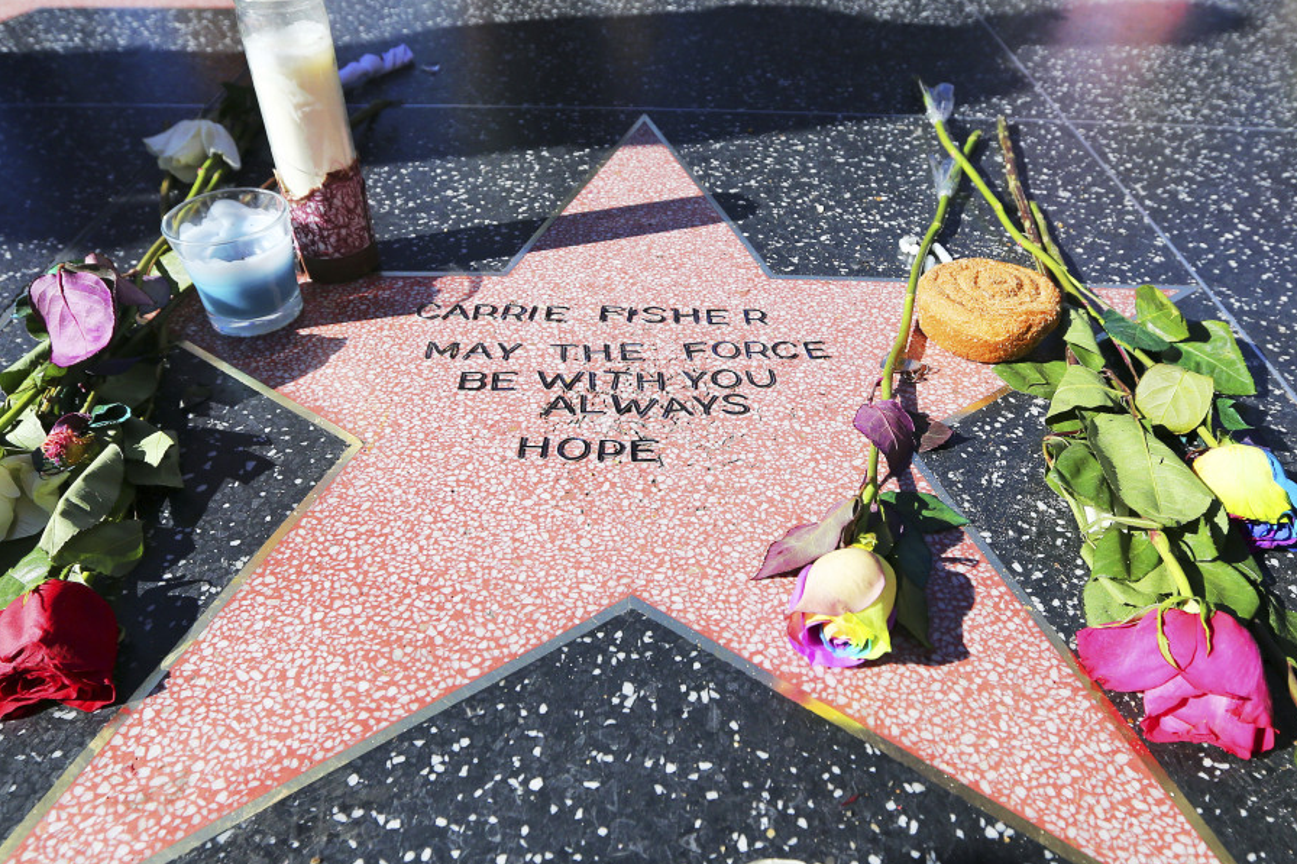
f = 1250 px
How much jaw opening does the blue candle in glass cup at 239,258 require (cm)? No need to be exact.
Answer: roughly 9 cm
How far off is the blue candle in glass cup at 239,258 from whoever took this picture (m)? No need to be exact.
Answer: roughly 0.72 m
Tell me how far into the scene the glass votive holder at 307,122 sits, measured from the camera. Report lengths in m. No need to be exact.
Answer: roughly 0.73 m
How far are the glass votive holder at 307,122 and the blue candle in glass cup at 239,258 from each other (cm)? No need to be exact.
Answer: roughly 9 cm
